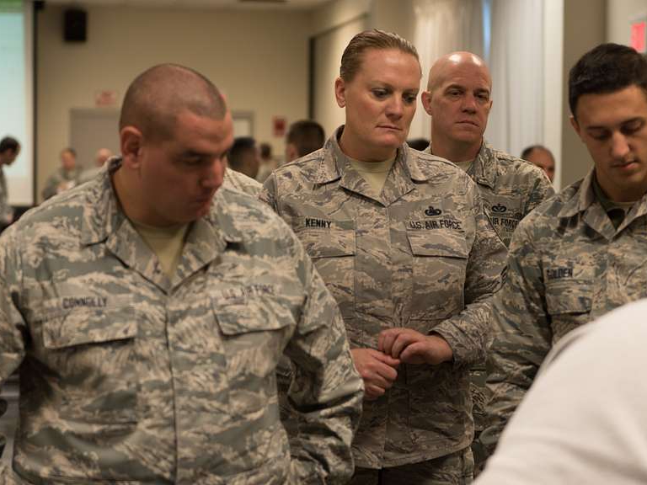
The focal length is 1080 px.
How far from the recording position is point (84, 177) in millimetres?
11308

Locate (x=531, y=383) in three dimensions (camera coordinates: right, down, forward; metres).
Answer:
(0.44, 0.30, 2.30)

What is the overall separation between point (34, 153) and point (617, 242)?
1122cm

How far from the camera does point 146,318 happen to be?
1777 millimetres

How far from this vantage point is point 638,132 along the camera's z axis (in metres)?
2.07

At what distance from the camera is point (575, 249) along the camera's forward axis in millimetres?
2211

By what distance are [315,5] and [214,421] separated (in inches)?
478

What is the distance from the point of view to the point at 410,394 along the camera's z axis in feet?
8.75

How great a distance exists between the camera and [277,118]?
14038 mm

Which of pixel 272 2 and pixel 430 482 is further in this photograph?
pixel 272 2

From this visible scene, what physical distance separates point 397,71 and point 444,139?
706mm

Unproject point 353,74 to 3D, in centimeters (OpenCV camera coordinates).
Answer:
(8, -43, 274)

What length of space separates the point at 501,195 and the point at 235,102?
1078 cm

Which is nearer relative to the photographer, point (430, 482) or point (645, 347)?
point (645, 347)

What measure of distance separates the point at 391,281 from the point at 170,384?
0.97 m

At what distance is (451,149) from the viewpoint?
338cm

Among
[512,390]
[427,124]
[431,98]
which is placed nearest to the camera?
[512,390]

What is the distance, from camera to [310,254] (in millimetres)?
2625

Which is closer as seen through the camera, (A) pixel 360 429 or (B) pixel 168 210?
(B) pixel 168 210

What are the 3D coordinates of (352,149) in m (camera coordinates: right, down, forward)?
(0.07, -0.24, 2.75)

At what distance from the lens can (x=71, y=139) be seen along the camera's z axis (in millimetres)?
13586

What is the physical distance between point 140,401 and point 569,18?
271 inches

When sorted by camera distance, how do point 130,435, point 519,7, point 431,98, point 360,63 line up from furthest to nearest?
point 519,7
point 431,98
point 360,63
point 130,435
